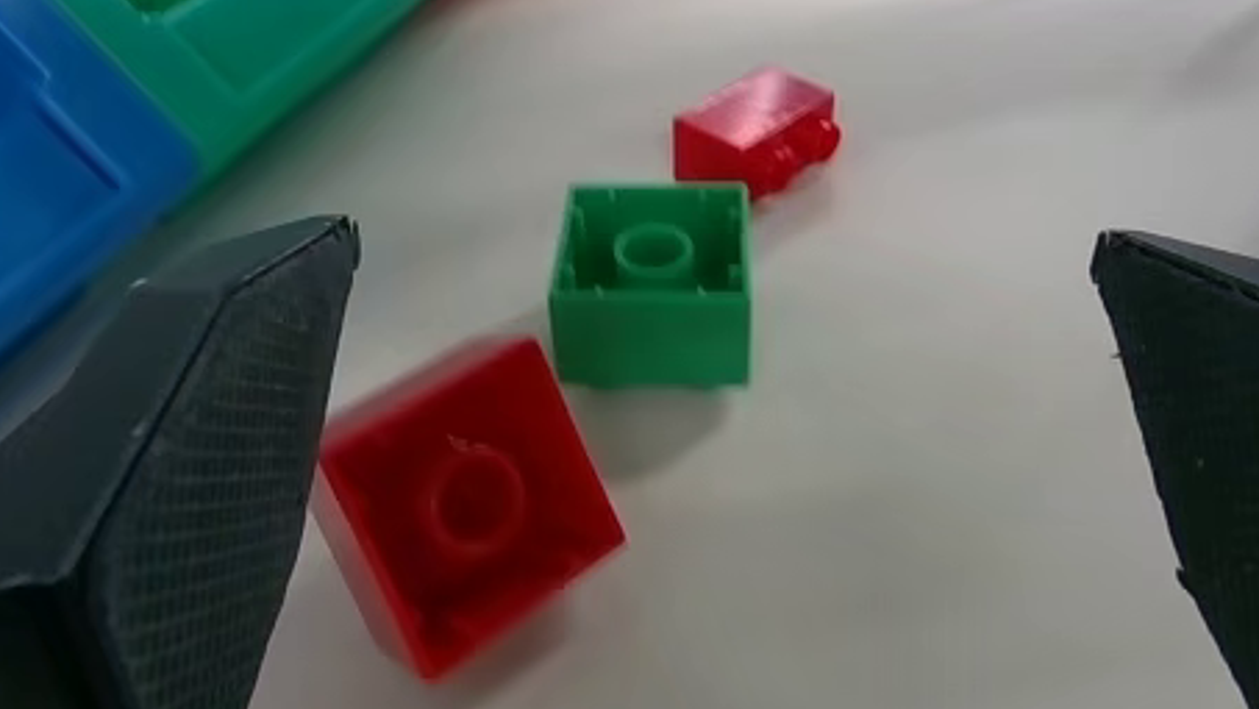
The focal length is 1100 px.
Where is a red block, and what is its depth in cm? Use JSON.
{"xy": [459, 493], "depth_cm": 14.3}
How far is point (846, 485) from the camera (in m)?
0.173
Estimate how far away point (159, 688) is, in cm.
6.3
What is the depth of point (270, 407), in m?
0.080
